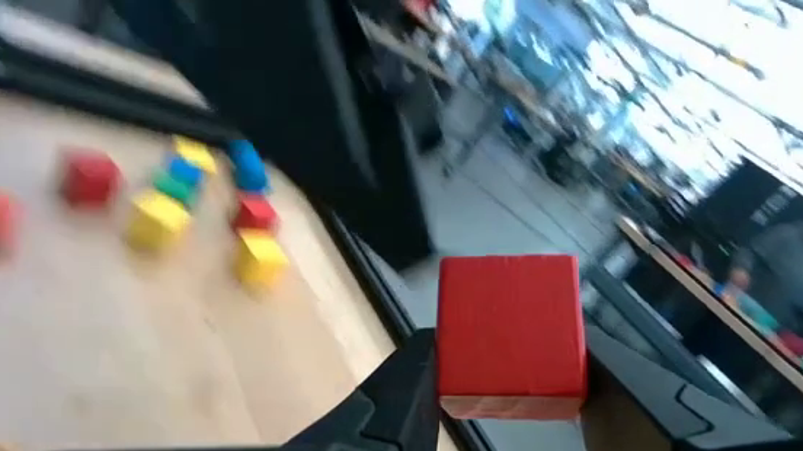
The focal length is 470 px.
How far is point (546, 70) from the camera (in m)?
4.337
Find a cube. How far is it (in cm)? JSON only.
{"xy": [255, 216], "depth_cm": 43.0}
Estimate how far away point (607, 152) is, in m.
4.249
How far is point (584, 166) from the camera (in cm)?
436.3
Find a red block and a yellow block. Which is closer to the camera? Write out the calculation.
Red block: at (511, 320), depth ≈ 9.2 cm
Yellow block: at (157, 224), depth ≈ 35.1 cm
Depths: 9.2 < 35.1
Closer: red block
